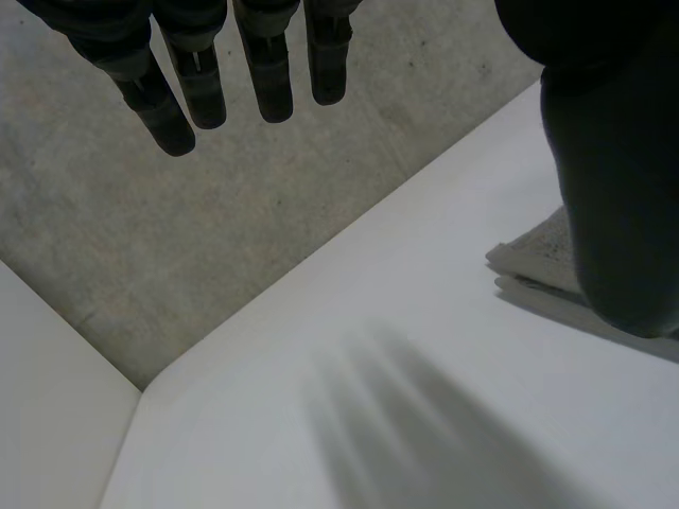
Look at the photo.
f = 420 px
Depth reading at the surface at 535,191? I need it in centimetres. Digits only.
39.2
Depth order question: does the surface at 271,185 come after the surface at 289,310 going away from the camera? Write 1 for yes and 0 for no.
1
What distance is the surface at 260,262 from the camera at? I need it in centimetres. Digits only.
67.3
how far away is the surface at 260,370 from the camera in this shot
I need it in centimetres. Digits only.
43.6
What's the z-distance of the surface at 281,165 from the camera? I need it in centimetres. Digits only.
65.2
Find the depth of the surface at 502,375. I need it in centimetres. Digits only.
23.2
